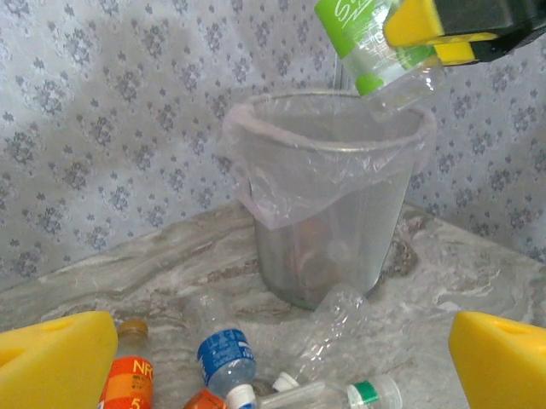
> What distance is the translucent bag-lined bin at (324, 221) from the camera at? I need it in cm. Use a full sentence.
The estimated depth of the translucent bag-lined bin at (324, 221) from the camera is 42.2 centimetres.
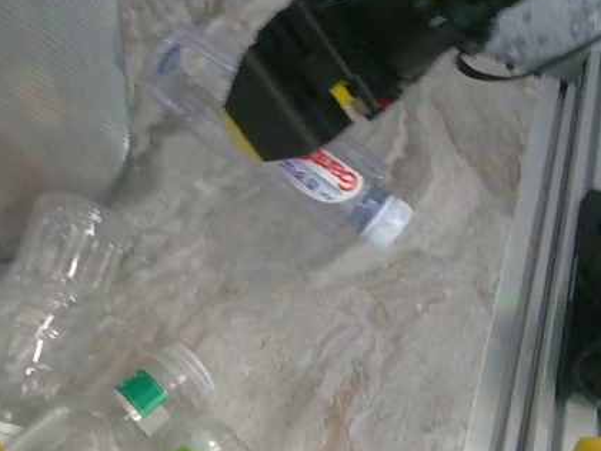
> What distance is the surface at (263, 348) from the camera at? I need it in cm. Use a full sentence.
The estimated depth of the surface at (263, 348) from the camera is 38.2 centimetres.
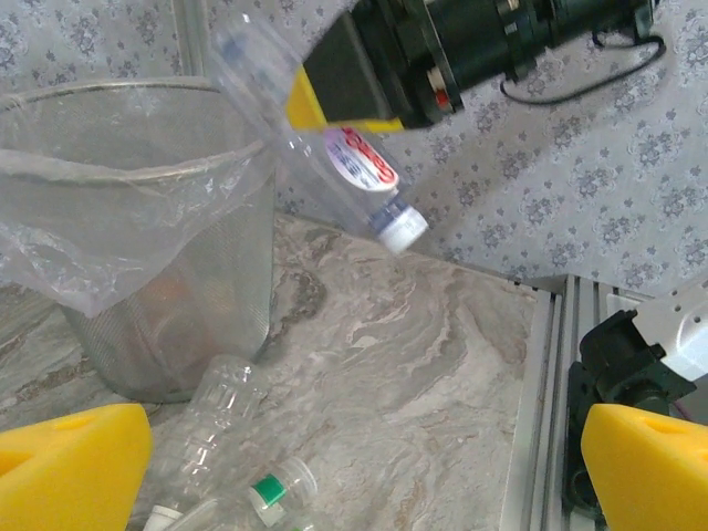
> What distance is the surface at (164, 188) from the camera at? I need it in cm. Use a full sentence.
The estimated depth of the surface at (164, 188) from the camera is 30.9 centimetres.
